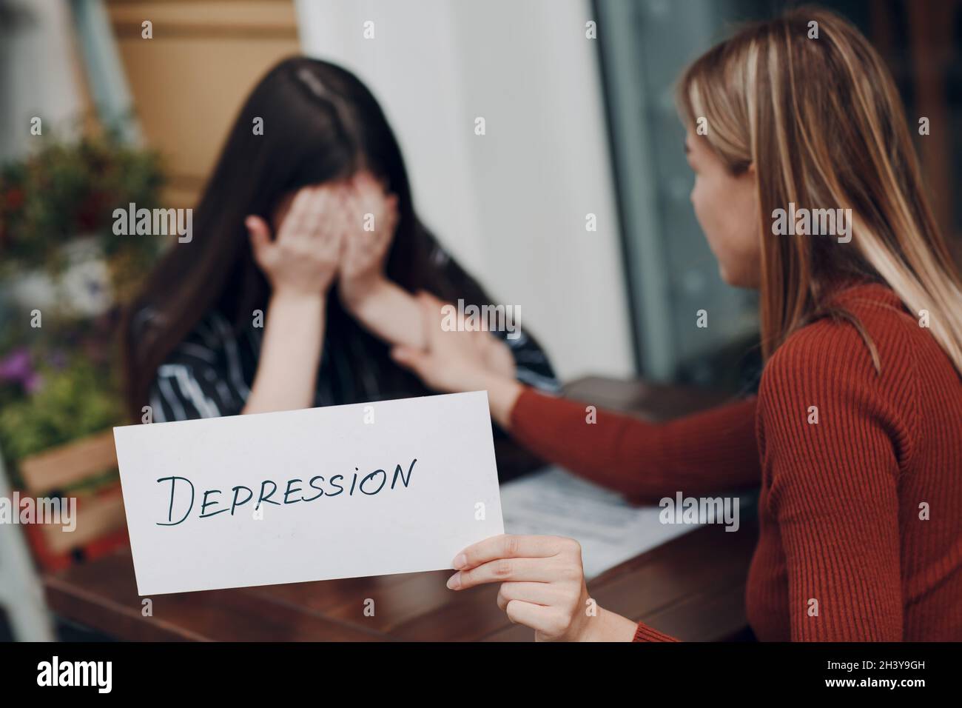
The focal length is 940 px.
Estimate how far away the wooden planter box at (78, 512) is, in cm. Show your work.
Endpoints: (56, 447), (92, 559)
True size ≈ 22.2 cm
Size in pixels = √((92 − 56)² + (559 − 447)²) = 118 px
Distance = focal length × true size ÷ size in pixels = 940 × 22.2 ÷ 118 = 176.8 cm
